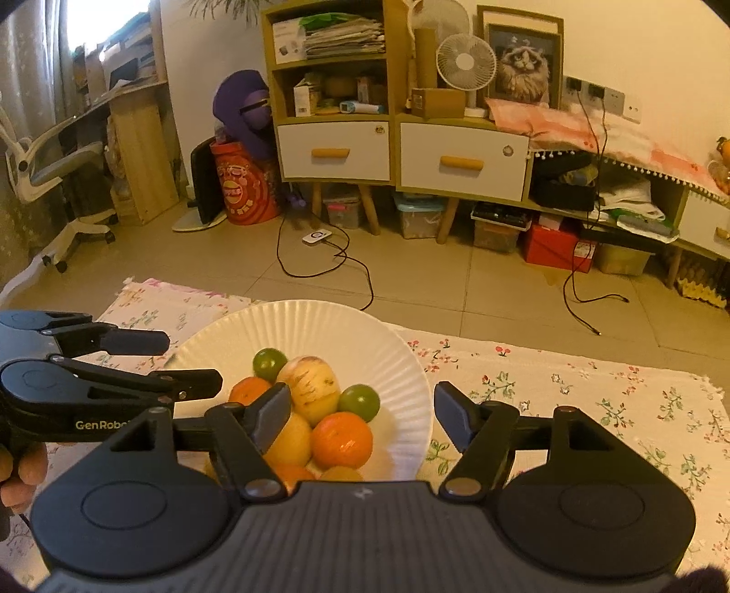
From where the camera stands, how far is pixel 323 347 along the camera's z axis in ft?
0.913

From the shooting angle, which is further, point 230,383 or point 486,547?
point 230,383

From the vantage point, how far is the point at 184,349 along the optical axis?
0.256m

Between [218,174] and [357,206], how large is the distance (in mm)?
577

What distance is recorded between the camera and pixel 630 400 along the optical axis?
0.227 m

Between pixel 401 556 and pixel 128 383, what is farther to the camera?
pixel 128 383

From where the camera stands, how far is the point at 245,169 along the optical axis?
112.1 centimetres

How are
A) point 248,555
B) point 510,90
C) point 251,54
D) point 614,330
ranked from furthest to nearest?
point 251,54, point 510,90, point 614,330, point 248,555

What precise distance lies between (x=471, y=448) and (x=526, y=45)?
1.191 meters

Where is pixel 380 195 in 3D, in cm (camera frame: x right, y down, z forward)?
(6.2, -38.2, 108.4)

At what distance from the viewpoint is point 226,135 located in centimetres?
109.0

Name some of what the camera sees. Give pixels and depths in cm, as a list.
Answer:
- orange (342, 439): 18.7 cm
- plate (319, 319): 28.7 cm
- apple (312, 387): 21.8 cm

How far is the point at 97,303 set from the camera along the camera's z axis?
3.136ft

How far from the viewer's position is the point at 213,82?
1135mm

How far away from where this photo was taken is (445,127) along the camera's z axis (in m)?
0.795

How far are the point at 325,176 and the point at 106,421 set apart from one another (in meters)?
1.011

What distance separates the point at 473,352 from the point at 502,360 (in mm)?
27

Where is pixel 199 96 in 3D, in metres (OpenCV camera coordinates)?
(-0.744, -0.976, 1.193)
